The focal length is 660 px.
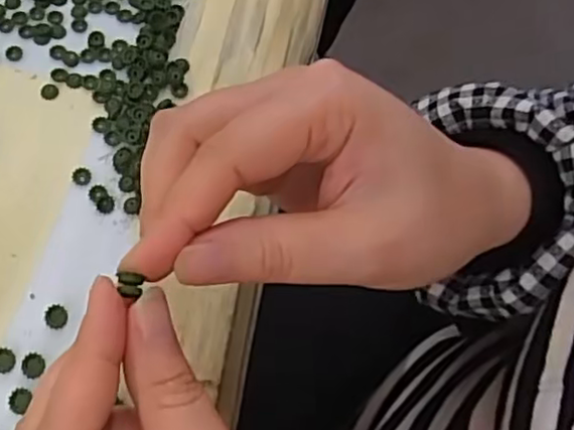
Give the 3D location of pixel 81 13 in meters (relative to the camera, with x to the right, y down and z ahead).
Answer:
(-0.104, -0.102, 0.312)

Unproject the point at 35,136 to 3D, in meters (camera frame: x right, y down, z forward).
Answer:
(-0.114, -0.035, 0.281)

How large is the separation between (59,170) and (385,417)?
0.665 ft

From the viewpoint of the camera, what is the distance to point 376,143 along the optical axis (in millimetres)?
202

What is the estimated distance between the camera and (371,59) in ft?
5.029

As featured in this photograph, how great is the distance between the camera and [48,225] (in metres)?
0.268

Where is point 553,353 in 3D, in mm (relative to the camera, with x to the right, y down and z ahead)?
(83, 43, 248)

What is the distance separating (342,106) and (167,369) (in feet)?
0.293

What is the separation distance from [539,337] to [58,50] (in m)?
0.231

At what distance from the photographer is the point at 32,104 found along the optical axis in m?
0.288

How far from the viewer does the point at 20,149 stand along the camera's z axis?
0.277m

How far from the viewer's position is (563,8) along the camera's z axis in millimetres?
1649

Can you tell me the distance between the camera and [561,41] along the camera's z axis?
1.664 m

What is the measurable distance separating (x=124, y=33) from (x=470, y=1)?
1.421m

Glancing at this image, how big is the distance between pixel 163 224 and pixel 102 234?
9.8cm

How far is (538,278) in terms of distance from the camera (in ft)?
0.877

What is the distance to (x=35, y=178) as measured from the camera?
0.274m
